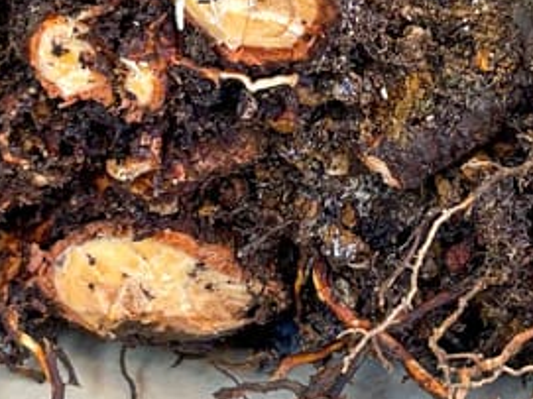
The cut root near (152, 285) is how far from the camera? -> 34.6cm
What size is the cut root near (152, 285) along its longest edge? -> 4.0cm
